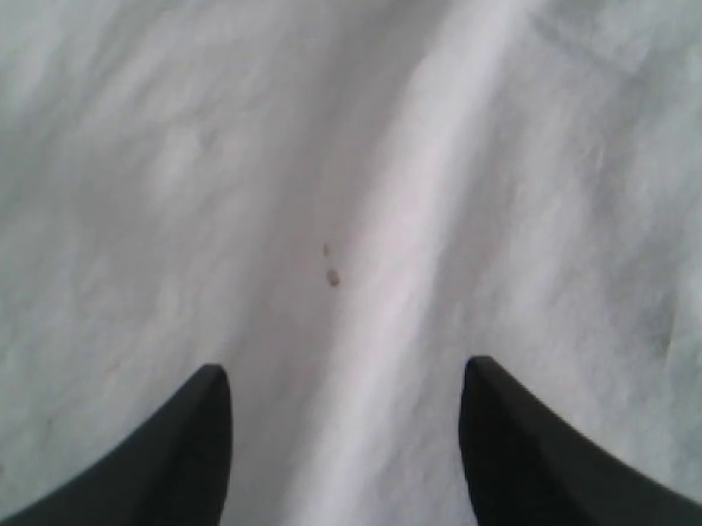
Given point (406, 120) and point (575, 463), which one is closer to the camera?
point (575, 463)

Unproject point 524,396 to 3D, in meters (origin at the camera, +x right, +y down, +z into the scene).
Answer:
(0.029, 0.022, 0.100)

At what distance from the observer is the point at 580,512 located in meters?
0.07

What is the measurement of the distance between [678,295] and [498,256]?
4.6 cm

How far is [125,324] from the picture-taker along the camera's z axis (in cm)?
16.7

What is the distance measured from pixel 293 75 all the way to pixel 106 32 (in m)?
0.06

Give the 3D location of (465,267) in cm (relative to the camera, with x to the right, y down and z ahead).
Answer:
(3.1, 0.1, 15.9)

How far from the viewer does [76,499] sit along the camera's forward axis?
0.07m

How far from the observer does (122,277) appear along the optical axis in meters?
0.17

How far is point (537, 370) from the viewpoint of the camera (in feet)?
0.51

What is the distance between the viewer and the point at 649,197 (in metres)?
0.16

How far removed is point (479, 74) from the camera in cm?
16.6

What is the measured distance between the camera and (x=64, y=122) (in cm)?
18.2

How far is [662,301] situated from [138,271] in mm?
143

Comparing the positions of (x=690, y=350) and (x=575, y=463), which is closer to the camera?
(x=575, y=463)

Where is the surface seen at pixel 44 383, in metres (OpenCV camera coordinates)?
(-0.086, 0.034, 0.166)

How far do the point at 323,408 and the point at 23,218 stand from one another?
0.11 meters

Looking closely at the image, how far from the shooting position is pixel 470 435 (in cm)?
11.2

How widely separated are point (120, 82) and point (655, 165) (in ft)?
0.52

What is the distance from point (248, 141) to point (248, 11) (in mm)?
44

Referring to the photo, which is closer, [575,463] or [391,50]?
[575,463]
